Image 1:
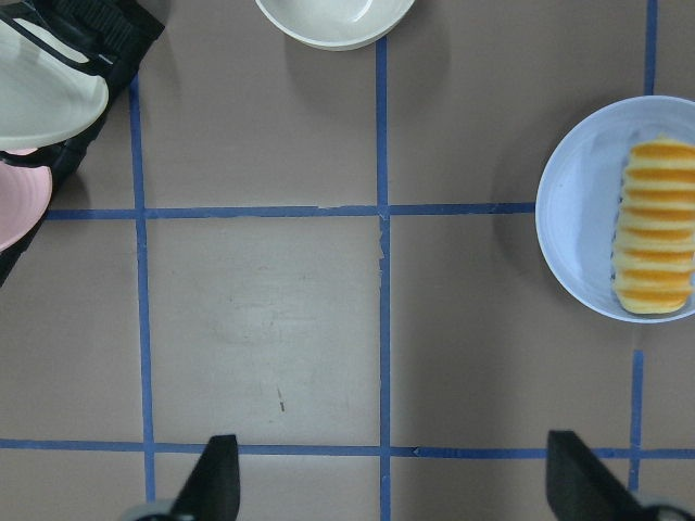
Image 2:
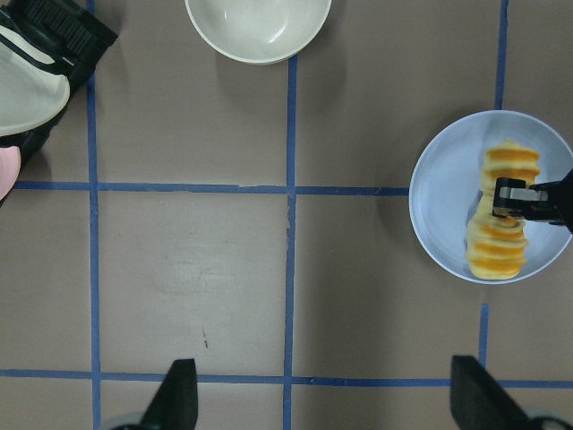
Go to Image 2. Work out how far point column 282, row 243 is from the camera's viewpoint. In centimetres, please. The camera is 50.7 centimetres from point column 282, row 243.
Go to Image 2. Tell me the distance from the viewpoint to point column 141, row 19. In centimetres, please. I'd say 48.6 centimetres.
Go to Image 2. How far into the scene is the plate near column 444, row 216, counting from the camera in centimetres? It's about 50.0 centimetres away.
